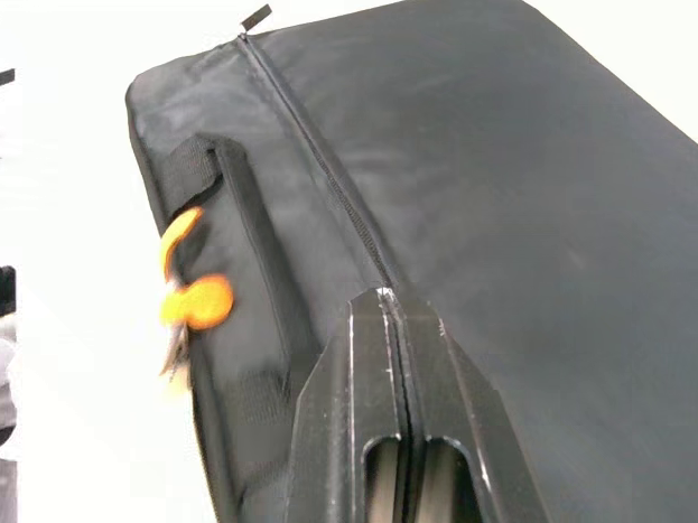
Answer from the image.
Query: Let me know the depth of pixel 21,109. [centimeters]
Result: 31.2 cm.
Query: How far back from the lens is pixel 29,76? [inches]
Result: 13.1 in.
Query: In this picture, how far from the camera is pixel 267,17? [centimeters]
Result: 35.3 cm.
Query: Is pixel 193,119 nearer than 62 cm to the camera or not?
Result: Yes.
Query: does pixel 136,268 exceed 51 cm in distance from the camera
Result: No.
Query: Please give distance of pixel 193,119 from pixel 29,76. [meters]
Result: 0.153 m.
